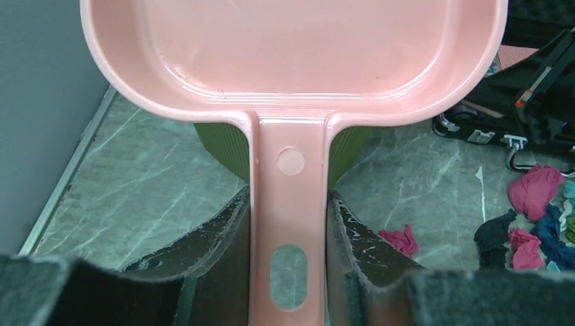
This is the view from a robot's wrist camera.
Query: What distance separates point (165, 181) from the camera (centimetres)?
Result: 46.9 cm.
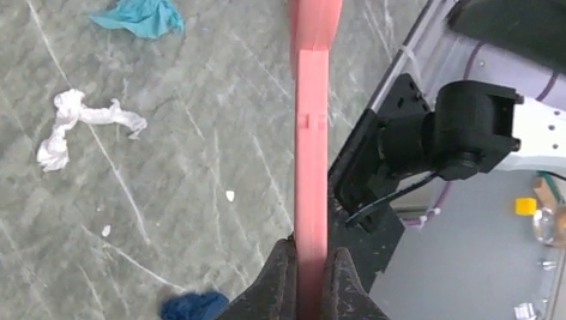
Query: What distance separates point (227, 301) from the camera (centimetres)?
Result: 40.7 cm.
